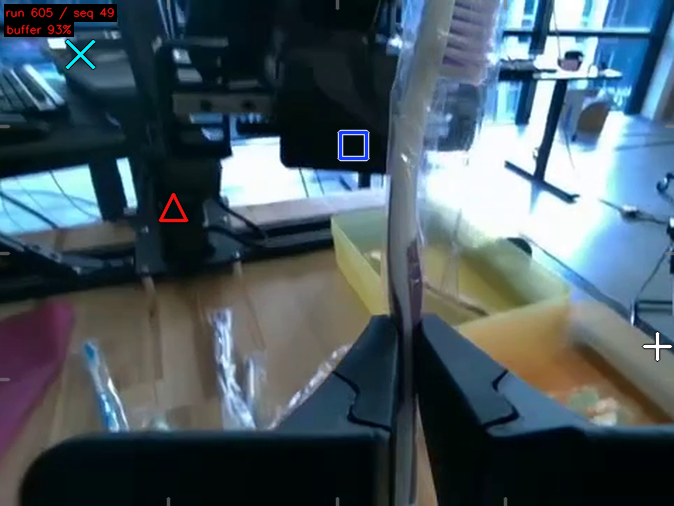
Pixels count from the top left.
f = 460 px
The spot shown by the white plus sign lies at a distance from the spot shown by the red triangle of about 20.7 inches.
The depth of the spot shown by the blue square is 8.4 inches.
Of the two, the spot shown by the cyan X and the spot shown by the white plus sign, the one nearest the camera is the spot shown by the white plus sign.
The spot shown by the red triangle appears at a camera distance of 21.7 inches.
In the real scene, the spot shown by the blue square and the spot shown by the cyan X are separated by 43.8 inches, point to point.
